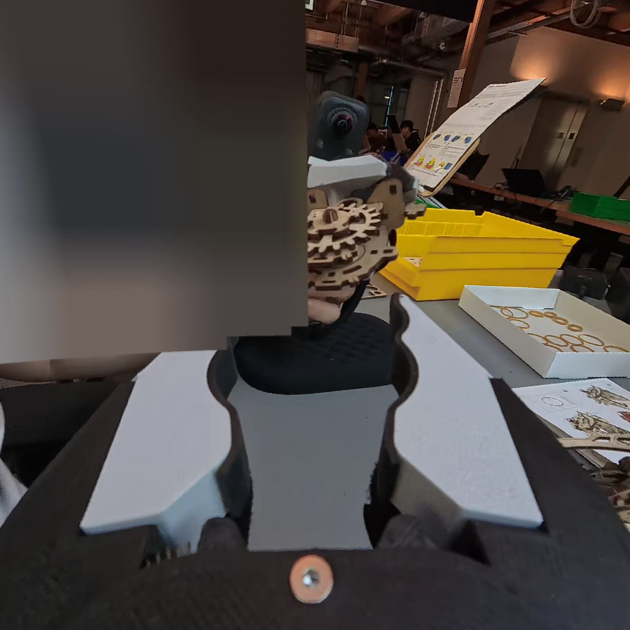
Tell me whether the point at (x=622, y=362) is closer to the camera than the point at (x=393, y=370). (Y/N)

N

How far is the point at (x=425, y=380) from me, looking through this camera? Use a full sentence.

In camera coordinates, the point at (x=425, y=380) has a depth of 90 millimetres.

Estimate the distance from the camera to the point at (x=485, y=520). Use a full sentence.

The camera depth at the point at (x=485, y=520) is 60 millimetres.

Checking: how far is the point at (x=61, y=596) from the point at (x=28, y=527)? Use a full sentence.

Going straight from the point at (x=61, y=596) to the point at (x=28, y=527) covers 15 millimetres.

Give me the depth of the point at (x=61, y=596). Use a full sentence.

The point at (x=61, y=596) is at a depth of 51 millimetres.

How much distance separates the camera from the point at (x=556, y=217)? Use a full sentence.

Relative to the camera, the point at (x=556, y=217) sits at a depth of 2245 millimetres.

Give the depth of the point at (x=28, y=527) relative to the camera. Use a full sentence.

Along the camera's viewing axis, the point at (x=28, y=527) is 59 millimetres out.

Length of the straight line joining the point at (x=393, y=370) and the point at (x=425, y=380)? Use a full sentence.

As the crow flies, the point at (x=393, y=370) to the point at (x=425, y=380) is 18 millimetres.

